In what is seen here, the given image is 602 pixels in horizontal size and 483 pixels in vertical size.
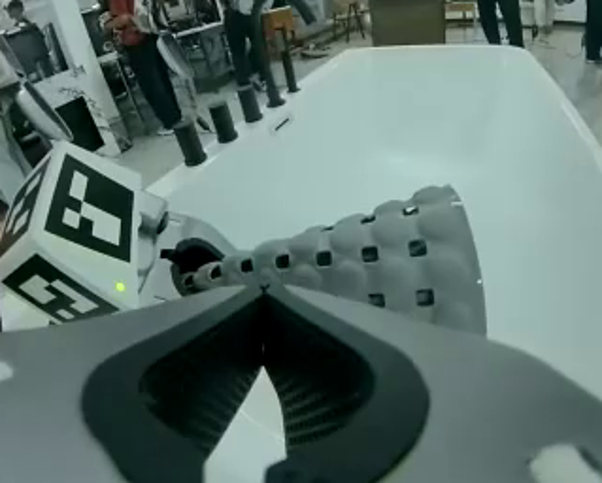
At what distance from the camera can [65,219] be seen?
0.112 m

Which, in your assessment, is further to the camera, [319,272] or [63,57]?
[63,57]

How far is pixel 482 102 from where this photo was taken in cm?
91.2

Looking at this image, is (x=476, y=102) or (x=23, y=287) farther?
(x=476, y=102)

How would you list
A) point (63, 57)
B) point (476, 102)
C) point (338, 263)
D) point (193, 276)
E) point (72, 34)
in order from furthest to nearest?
point (63, 57) → point (72, 34) → point (476, 102) → point (193, 276) → point (338, 263)

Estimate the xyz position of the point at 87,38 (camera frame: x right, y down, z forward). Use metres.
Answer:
(-1.803, -1.576, 1.564)

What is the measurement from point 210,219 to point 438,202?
45.6cm

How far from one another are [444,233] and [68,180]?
211 mm

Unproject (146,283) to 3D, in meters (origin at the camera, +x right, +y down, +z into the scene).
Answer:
(-0.100, 0.033, 0.179)

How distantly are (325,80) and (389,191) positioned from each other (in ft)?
1.560

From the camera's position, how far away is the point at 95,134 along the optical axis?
5.699 ft

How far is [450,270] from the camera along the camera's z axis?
16.2 centimetres

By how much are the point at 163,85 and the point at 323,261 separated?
235.1 centimetres

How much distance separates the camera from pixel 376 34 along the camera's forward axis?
1.533 m

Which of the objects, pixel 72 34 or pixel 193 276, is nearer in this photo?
pixel 193 276

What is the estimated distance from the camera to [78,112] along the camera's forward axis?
1.539 metres

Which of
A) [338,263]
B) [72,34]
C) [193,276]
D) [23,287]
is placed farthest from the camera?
[72,34]

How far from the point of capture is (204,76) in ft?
9.173

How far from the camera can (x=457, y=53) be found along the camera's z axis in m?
0.860

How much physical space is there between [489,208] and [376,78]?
66.4cm

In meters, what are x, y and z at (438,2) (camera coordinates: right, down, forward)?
(0.887, -1.329, 1.226)

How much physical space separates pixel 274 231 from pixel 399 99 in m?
0.779

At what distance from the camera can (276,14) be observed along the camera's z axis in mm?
3102
